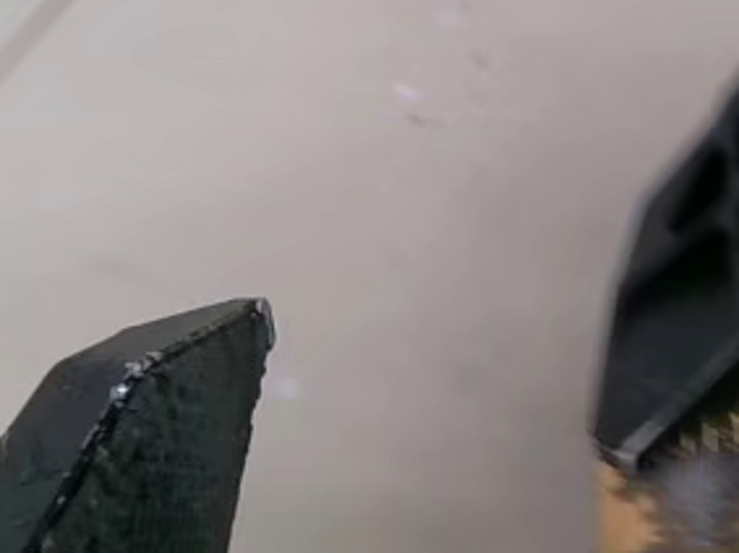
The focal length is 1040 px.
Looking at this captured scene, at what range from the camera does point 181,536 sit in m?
0.08

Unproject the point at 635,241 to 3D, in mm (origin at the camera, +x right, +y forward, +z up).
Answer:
(30, 113, 4)

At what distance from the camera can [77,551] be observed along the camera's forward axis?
68mm

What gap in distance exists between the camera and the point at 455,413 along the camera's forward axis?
17.4 centimetres

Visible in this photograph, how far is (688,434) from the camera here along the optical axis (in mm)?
100

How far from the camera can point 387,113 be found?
0.24 meters

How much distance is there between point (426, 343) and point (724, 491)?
9.7 cm

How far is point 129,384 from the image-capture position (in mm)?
77

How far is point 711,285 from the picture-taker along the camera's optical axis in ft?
0.34

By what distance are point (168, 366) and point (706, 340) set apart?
5.2 cm

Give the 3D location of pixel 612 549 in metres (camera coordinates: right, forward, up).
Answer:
(0.024, 0.100, -0.027)

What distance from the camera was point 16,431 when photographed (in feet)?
0.24

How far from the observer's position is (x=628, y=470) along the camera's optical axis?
102 mm

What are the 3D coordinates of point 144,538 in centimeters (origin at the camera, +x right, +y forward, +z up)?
(-1.5, 7.6, -1.8)
